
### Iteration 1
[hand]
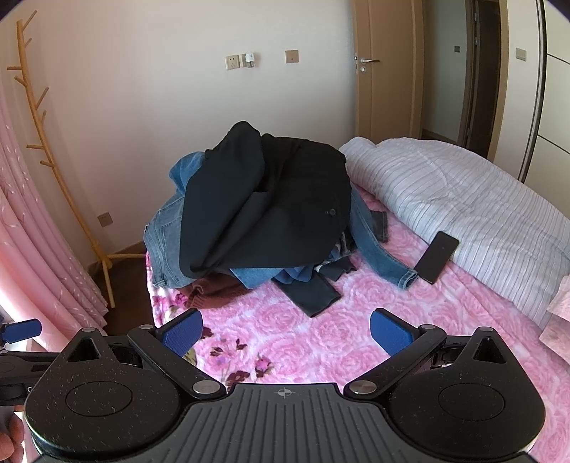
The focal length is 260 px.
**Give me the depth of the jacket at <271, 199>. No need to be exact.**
542 millimetres

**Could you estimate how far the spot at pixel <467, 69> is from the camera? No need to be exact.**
2152 millimetres

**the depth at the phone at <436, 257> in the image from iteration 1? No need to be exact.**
720 millimetres

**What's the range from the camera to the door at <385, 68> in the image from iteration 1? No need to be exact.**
1636 millimetres


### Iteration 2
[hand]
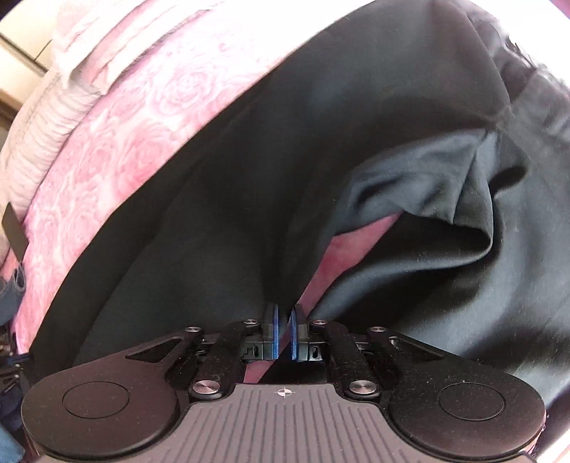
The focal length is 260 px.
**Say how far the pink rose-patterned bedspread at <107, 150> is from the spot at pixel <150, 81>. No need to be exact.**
137 millimetres

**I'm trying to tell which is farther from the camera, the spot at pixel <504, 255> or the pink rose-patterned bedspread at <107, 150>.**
The pink rose-patterned bedspread at <107, 150>

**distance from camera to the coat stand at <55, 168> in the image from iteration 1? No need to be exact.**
951 millimetres

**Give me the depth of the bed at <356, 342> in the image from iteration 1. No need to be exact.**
591 millimetres


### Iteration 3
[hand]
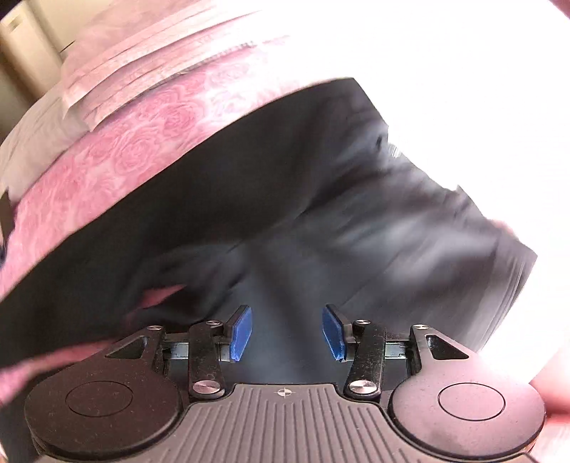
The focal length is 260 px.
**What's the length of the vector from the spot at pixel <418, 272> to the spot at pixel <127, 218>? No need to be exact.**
394 millimetres

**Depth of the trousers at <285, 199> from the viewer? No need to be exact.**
307 millimetres

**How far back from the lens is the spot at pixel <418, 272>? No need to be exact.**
247 millimetres

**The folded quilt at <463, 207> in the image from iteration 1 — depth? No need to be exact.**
772 millimetres

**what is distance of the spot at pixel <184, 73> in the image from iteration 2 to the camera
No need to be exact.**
319 millimetres

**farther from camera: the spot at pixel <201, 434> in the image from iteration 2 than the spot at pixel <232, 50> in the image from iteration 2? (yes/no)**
No

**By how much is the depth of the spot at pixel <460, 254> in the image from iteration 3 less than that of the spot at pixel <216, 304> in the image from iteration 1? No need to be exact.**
437 millimetres

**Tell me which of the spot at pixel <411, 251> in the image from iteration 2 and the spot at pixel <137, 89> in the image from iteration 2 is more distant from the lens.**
The spot at pixel <137, 89> in the image from iteration 2

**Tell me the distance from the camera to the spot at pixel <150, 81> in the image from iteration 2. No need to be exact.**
345 millimetres

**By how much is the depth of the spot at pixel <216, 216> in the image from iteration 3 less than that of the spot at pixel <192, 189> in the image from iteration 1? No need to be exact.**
227 millimetres

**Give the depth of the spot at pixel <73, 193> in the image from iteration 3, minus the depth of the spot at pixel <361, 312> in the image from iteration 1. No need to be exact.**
-212 millimetres

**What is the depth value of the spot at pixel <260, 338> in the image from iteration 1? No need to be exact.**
612 millimetres

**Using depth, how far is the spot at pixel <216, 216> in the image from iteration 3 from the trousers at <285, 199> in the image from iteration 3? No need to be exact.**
86 millimetres

